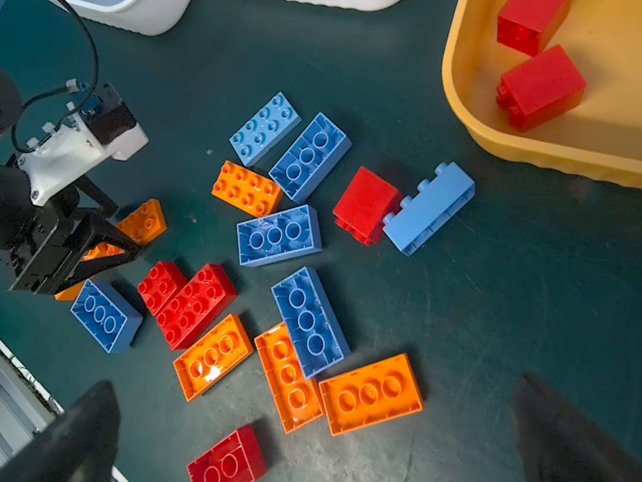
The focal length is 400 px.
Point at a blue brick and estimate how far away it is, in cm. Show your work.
Pixel: (443, 194)
Endpoints: (391, 241), (464, 172)
Size in the image = sqrt((464 - 391)^2 + (241 - 172)^2) = 100 px
Physical size ≈ 6.4 cm
Distance from the camera = focal length * physical size / size in the image = 400 * 6.4 / 100 = 25.6 cm
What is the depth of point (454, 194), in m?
0.263
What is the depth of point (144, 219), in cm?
38.6
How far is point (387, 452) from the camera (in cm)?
26.5
